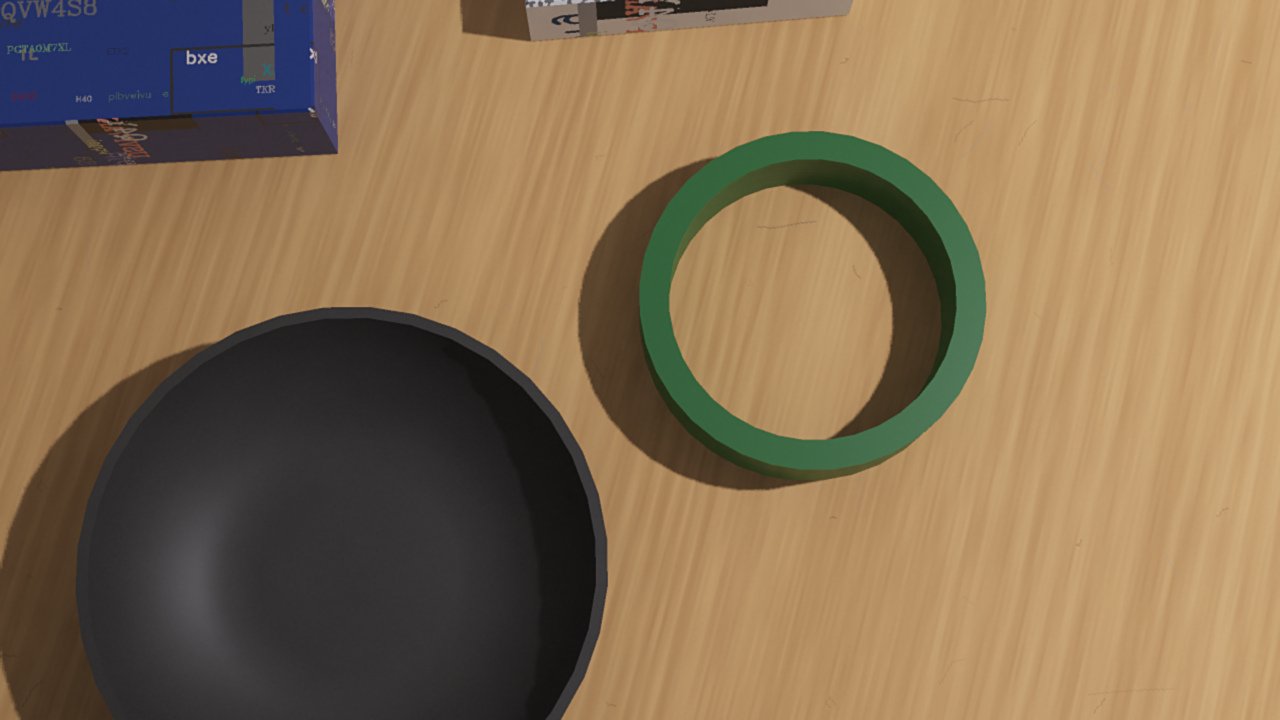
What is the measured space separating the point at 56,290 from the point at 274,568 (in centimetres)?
10.0

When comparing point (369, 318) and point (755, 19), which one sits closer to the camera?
point (369, 318)

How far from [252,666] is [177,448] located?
0.061m

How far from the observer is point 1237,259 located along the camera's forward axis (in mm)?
494

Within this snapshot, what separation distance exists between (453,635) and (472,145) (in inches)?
5.39

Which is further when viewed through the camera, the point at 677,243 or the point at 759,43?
the point at 759,43

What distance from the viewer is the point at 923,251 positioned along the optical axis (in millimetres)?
493

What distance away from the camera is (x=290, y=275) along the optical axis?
1.617 feet

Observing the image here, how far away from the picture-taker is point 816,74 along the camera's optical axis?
504 mm

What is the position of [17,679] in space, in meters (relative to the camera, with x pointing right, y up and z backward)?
(-0.166, -0.085, -0.472)

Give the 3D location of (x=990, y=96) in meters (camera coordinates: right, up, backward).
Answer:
(0.100, 0.075, -0.503)

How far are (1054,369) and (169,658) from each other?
0.250m

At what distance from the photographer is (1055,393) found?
0.487 m

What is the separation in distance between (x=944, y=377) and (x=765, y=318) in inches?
2.16

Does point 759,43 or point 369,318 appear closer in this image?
point 369,318

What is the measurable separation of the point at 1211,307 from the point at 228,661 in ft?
0.933

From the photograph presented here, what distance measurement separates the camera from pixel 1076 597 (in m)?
0.477

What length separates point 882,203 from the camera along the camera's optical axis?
49.2cm

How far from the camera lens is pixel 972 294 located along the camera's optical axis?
0.468 m

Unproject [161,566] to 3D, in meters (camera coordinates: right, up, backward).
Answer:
(-0.126, -0.054, -0.465)

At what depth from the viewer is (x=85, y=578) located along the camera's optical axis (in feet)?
1.462
